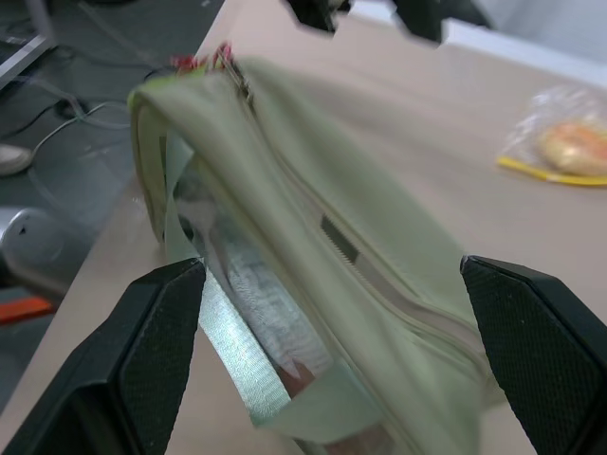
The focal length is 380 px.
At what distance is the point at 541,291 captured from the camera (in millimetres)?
74

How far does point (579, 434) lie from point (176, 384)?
0.074m

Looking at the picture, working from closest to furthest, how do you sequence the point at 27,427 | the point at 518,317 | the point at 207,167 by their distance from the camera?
1. the point at 27,427
2. the point at 518,317
3. the point at 207,167

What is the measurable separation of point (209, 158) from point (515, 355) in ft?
0.403

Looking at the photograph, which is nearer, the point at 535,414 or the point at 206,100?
the point at 535,414

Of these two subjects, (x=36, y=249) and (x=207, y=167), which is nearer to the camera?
(x=207, y=167)

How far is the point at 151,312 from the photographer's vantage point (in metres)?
0.070

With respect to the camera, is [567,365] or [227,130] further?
[227,130]

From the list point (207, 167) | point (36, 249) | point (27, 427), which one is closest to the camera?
point (27, 427)

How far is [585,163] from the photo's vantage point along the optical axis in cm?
47.2

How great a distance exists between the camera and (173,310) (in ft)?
0.255

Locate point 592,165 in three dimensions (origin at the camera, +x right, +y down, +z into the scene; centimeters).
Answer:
(37.0, -7.9, 47.3)

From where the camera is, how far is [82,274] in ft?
0.886

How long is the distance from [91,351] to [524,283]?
8.3cm

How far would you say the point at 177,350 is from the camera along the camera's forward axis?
0.079 m

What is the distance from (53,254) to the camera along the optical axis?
15.24 inches

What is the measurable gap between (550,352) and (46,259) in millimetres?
439

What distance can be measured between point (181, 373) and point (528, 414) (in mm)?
72

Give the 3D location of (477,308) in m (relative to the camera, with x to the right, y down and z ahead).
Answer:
(0.044, 0.020, 0.094)

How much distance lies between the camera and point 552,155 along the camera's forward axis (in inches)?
18.95

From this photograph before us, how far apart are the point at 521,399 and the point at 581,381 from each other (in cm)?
1.9

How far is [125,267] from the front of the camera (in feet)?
0.920

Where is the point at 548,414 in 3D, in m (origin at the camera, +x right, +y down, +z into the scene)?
(0.046, 0.034, 0.069)
